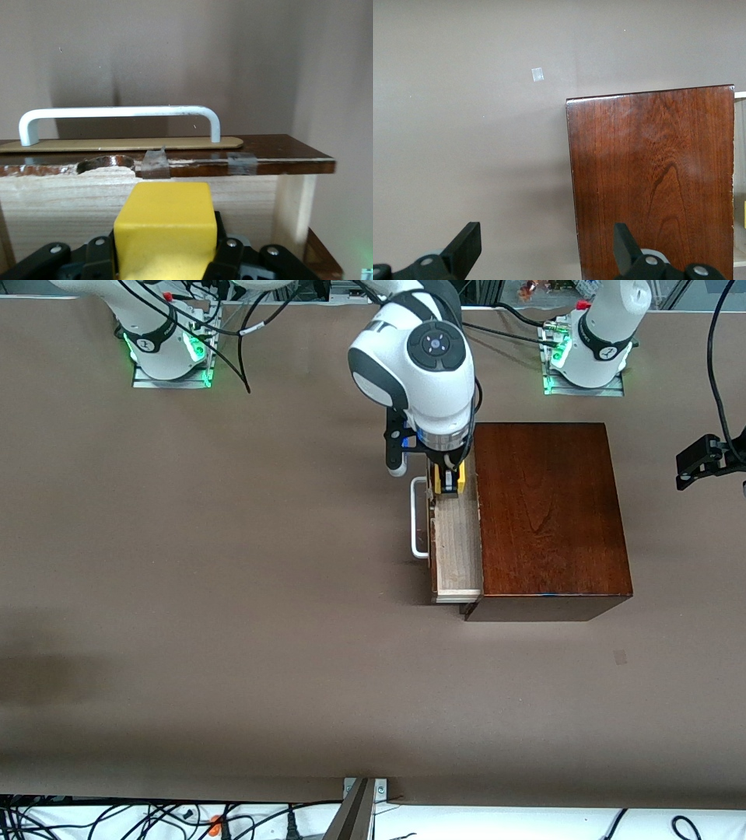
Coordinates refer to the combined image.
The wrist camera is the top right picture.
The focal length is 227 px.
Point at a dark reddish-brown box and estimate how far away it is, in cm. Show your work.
Position in the image: (652, 174)
Edge pixels: (572, 182), (732, 182)
Span in pixels = 732 − 572 = 160 px
Physical span ≈ 25.7 cm
Depth = focal length × physical span / span in pixels = 227 × 25.7 / 160 = 36.5 cm
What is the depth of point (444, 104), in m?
0.550
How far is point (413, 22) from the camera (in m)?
0.527
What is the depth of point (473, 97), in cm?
54.8
